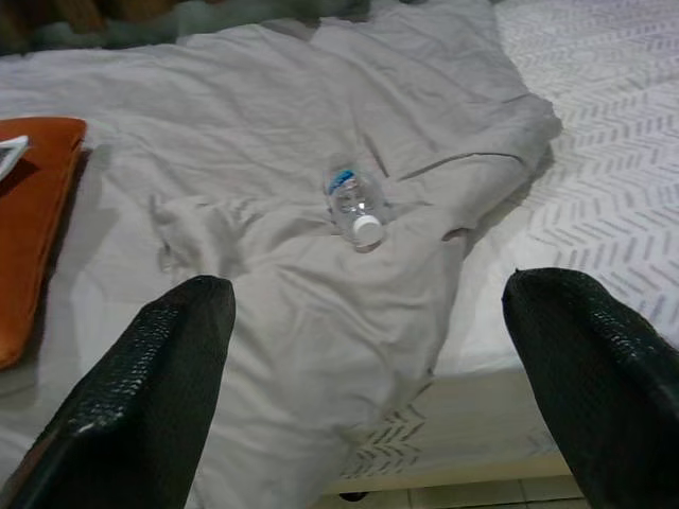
how far is the bottle near (352,202) from the point at (244,386) in real life
No need to be exact.
~9 inches.
From where this photo was taken, how far away is the bottle near (352,202)? No need to be exact.
~19 inches.
I wonder if the point at (244,386) is further away from the camera than the point at (128,223).
No.
Ranking the point at (614,135) and the point at (552,243) by distance from the camera, which comes out farther?
The point at (614,135).
Looking at this photo, would you say the point at (493,240) is nearer to the camera than the point at (83,168)?
Yes.
